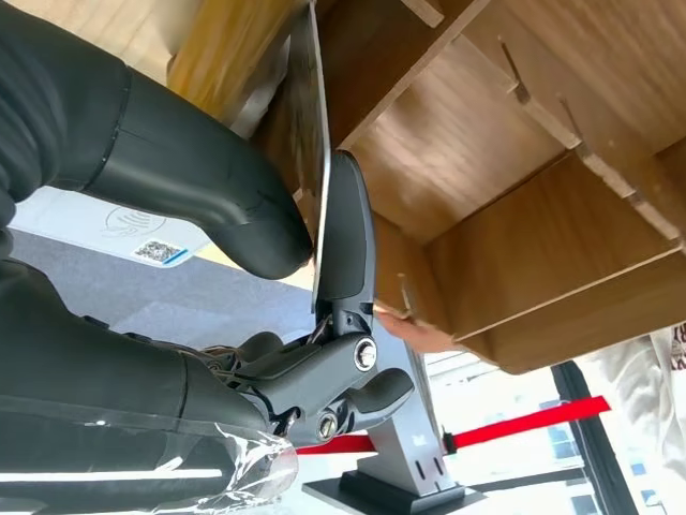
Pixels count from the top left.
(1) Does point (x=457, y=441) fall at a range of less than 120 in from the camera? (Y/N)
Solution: Y.
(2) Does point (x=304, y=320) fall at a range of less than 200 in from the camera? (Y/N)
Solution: Y.
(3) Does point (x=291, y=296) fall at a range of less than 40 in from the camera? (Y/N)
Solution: N.
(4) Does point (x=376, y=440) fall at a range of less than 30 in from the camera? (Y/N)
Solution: N.
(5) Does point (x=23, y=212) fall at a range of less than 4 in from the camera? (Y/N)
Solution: N.
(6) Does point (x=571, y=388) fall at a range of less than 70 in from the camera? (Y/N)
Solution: N.
